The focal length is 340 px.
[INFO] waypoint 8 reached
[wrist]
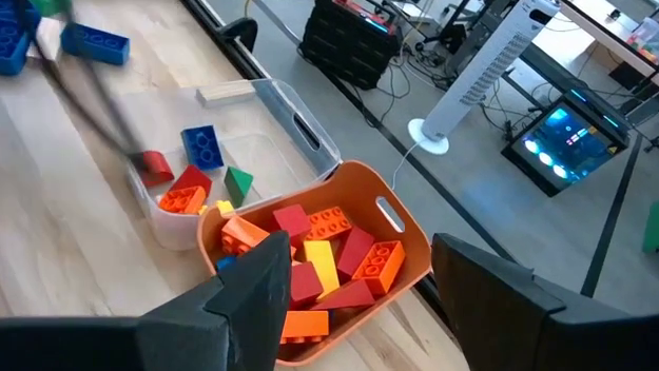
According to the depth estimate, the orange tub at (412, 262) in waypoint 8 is three hundred fifty-six millimetres from the camera.
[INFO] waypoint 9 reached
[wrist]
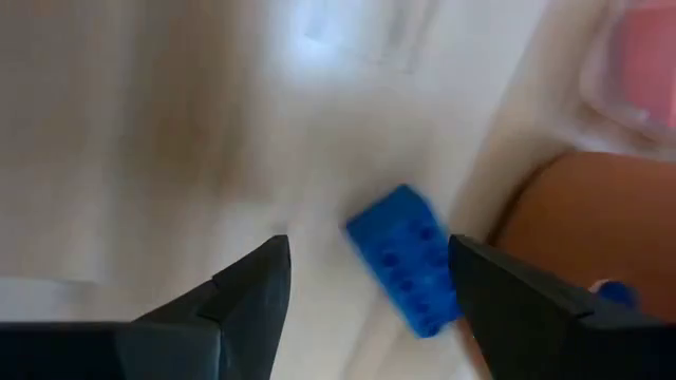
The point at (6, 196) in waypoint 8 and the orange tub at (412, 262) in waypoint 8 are three hundred eighty-one millimetres apart.
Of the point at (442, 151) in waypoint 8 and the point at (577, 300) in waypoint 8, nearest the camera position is the point at (577, 300) in waypoint 8.
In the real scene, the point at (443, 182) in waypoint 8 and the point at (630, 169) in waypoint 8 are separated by two thousand eight hundred fifty-seven millimetres, point to point.
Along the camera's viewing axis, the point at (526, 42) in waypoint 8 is one thousand seven hundred seventeen millimetres out.
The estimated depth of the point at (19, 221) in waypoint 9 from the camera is one hundred two millimetres.
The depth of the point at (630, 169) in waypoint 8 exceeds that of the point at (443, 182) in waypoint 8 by one thousand four hundred twenty-four millimetres.
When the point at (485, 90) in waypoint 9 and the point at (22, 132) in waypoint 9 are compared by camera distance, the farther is the point at (485, 90) in waypoint 9.
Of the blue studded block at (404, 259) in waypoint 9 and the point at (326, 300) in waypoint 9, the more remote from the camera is the point at (326, 300) in waypoint 9.
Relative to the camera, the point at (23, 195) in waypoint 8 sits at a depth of three hundred seven millimetres.
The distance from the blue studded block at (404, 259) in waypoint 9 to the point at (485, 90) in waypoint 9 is seventy-four millimetres.
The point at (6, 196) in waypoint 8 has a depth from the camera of three hundred one millimetres.
